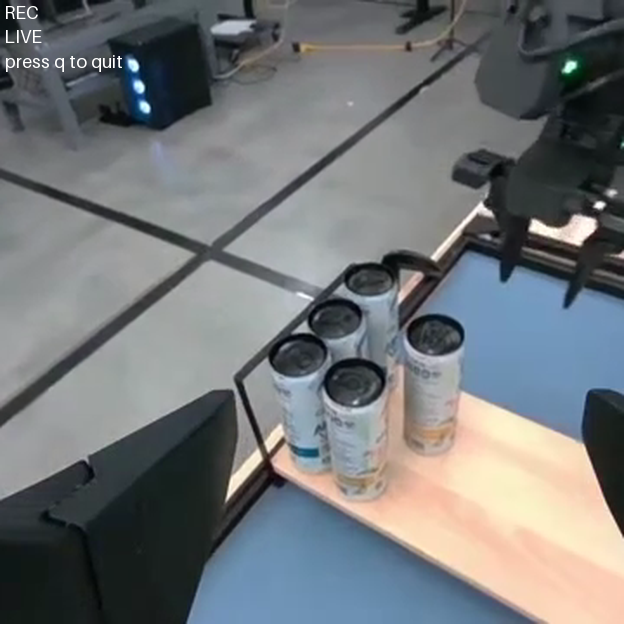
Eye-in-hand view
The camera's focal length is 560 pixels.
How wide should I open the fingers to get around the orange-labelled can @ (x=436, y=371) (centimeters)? It measures about 5.5cm.
